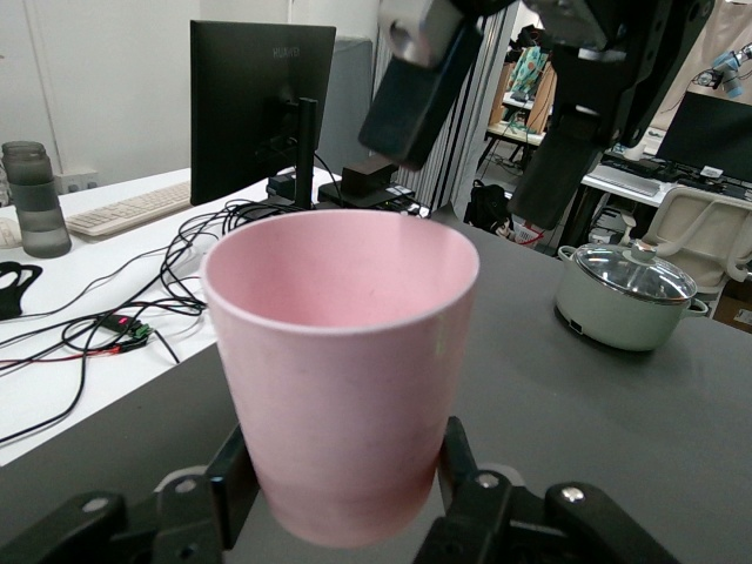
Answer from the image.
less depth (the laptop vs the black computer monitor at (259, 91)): the black computer monitor
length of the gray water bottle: 22.0 cm
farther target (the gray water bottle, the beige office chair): the beige office chair
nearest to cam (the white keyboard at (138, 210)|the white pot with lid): the white pot with lid
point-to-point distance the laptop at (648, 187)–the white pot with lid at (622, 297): 153.7 cm
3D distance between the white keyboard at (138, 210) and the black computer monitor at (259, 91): 44.4 cm
